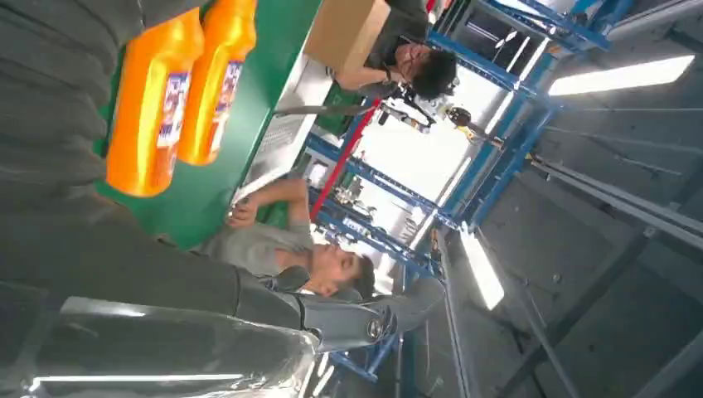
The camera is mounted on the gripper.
please estimate depth for the spot at (196, 50)
Answer in a sentence. It's 0.41 metres away.
Along the viewing direction, how far away is the spot at (424, 63)? Answer in a sentence. I'd say 1.42 metres.
How far away does the spot at (492, 335) sit from the point where this was shot? Tell me briefly. Depth: 4.21 metres.
Along the viewing direction, how far away is the spot at (498, 298)? Answer in a sentence. The depth is 3.12 metres.
What depth would a depth sensor at the camera report for the spot at (545, 65)? Tell me briefly. 5.50 metres, roughly.
Is the spot at (593, 287) or the spot at (492, 342) the nearer one? Answer in a sentence. The spot at (593, 287) is nearer.
